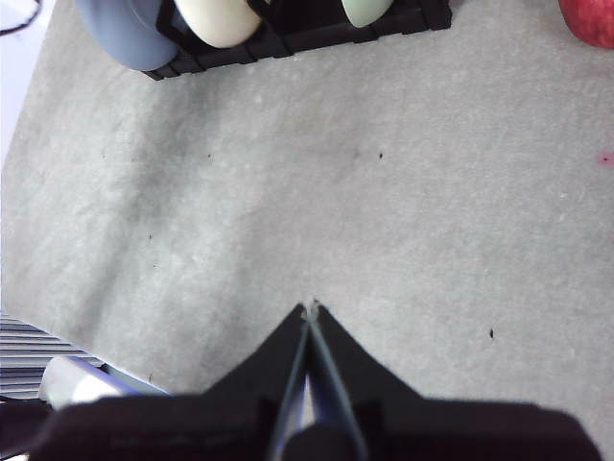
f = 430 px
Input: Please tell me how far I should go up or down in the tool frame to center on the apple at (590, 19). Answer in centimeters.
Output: It's 9.6 cm up in the gripper's frame.
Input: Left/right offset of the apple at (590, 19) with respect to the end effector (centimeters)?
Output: About 16.6 cm to the right, I think.
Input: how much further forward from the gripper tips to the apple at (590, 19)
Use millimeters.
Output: Roughly 184 mm.
